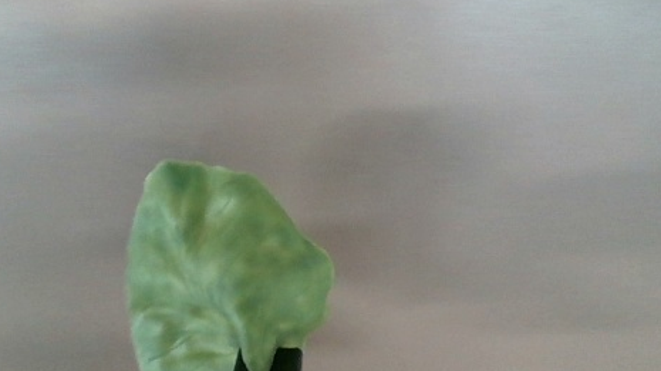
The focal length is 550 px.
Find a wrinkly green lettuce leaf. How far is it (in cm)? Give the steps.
Location: (216, 282)
Edges: (126, 270), (324, 316)
Apparent span = √((324 - 126)² + (316 - 270)²) = 203 px
True span ≈ 5.8 cm
Depth = focal length × true span / apparent span = 550 × 5.8 / 203 = 15.7 cm
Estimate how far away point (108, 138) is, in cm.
26.0
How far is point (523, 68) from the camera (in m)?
0.233
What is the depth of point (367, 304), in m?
0.270
